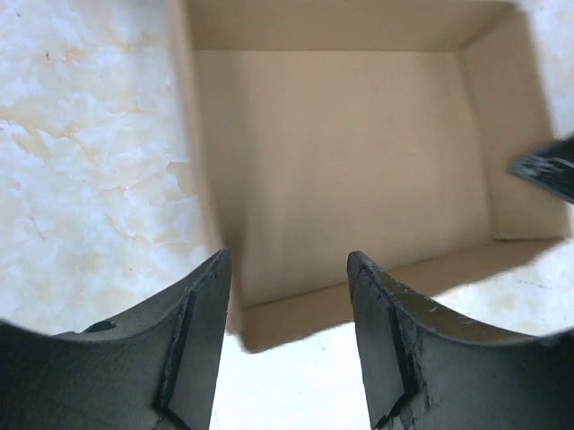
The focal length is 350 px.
gripper axis vs the box at <363, 125>: inside 4 centimetres?
Answer: Nope
how much further does the gripper need to advance to be level with the box at <363, 125>
Use cm. No need to be exact.
Answer: Roughly 15 centimetres
